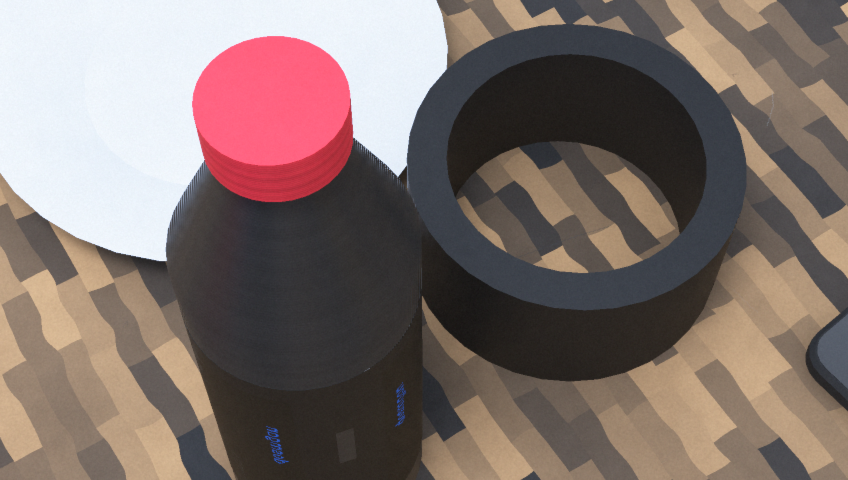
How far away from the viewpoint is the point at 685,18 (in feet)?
1.663

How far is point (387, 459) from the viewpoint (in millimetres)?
379

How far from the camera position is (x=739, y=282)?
455 mm

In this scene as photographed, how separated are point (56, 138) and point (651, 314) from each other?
202 mm

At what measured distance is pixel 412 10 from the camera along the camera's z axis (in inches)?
19.33

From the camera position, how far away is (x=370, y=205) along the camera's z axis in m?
0.297

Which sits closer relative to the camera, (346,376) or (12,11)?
(346,376)

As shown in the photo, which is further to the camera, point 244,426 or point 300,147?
point 244,426

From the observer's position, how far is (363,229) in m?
0.296

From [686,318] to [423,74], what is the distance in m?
0.120

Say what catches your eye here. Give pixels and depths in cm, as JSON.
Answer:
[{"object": "bottle", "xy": [299, 273], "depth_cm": 29.2}]

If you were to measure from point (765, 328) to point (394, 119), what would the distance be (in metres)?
0.136

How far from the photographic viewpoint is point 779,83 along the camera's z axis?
1.617ft

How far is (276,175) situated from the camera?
26.8 cm

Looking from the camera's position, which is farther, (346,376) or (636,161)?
(636,161)

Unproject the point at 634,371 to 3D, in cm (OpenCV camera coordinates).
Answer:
(6.4, 4.0, 44.0)

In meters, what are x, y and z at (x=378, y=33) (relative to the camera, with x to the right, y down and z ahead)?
(-0.016, -0.070, 0.491)

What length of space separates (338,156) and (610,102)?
0.198 metres
